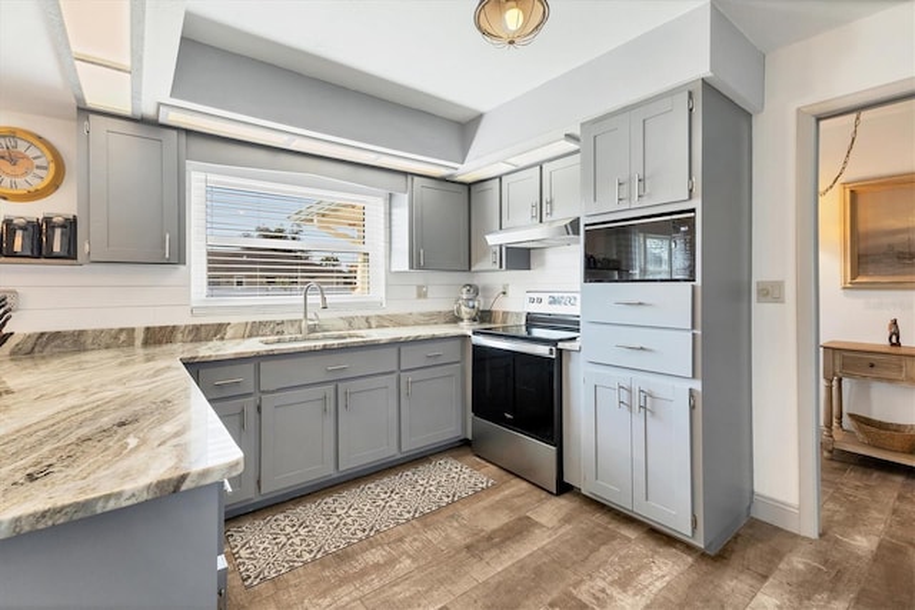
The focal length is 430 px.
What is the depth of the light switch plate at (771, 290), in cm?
221.1
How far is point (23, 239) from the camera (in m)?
2.143
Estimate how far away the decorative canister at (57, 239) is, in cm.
220.9
